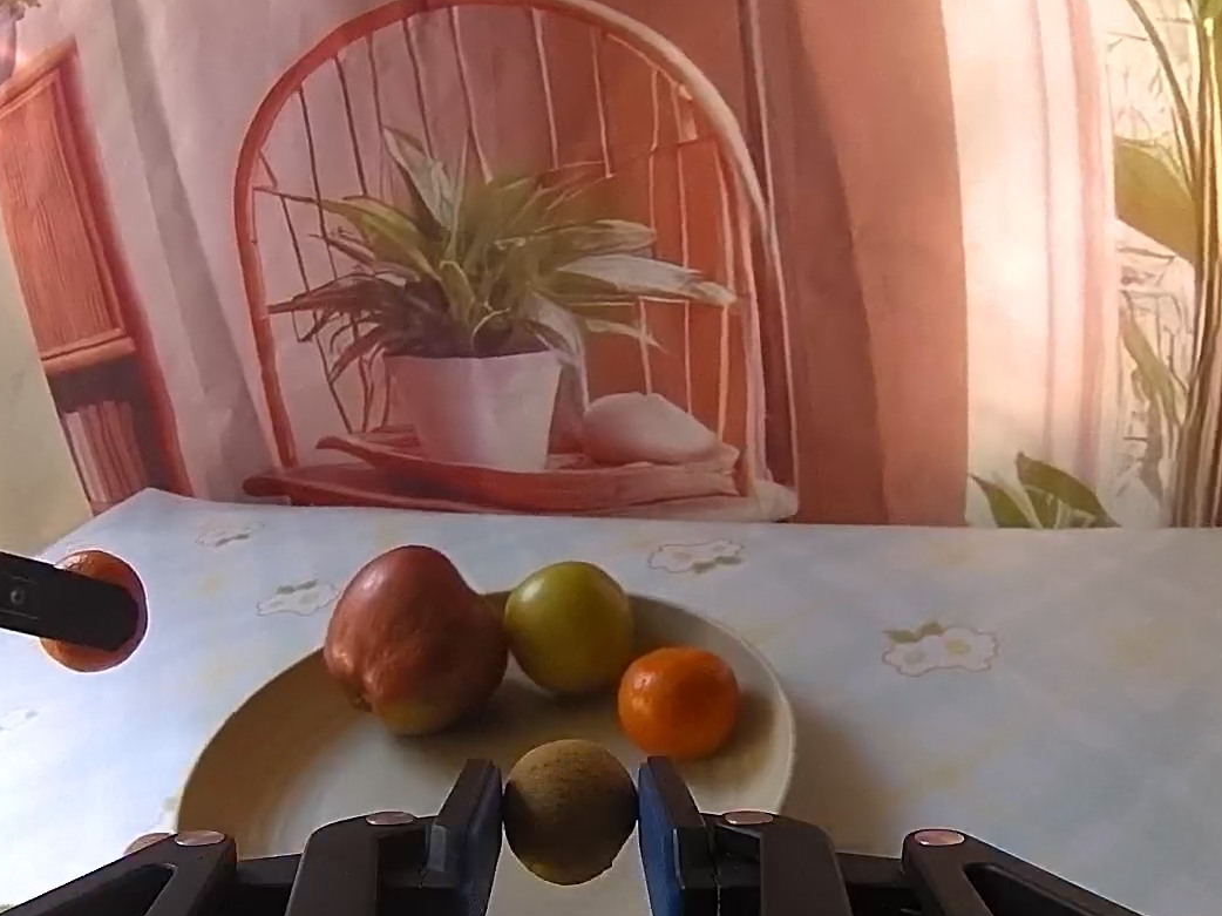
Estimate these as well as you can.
Query: How far back from the lens is the cream plate at x=293, y=762?
Result: The depth is 29.8 cm.
Query: I'd like to know the width of the green fruit at x=567, y=615.
Result: About 4.4 cm, judging by the image.
Query: So how far is the green fruit at x=567, y=615 from the cream plate at x=293, y=762?
Result: I get 11.1 cm.
